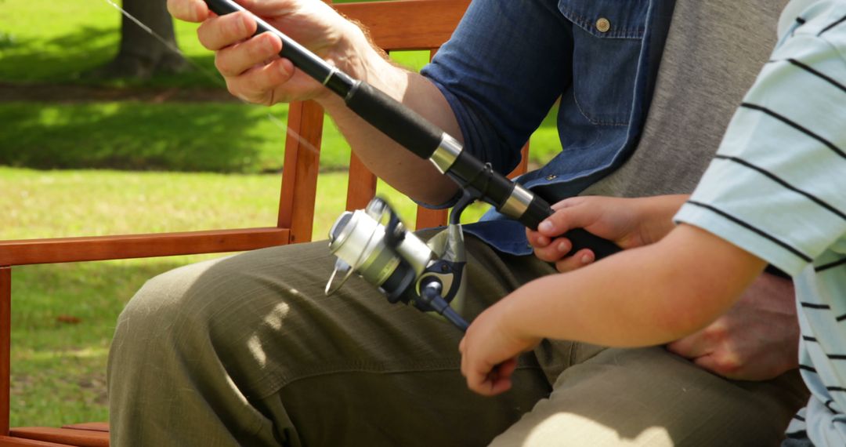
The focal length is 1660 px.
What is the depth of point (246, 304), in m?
1.388
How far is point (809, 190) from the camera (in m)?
1.063
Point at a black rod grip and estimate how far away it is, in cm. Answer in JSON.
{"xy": [572, 234], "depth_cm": 136.9}
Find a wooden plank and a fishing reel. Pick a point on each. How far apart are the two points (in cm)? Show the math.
Wooden plank: at (301, 170), depth ≈ 185.4 cm
Fishing reel: at (400, 259), depth ≈ 132.8 cm
Gap across the image ≈ 14.7 cm
Depth gap = 185.4 − 132.8 = 52.6 cm
Straight-line distance = √(gap across the image² + depth gap²) = √(14.7² + 52.6²) = 54.6 cm
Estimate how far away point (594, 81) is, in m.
1.520
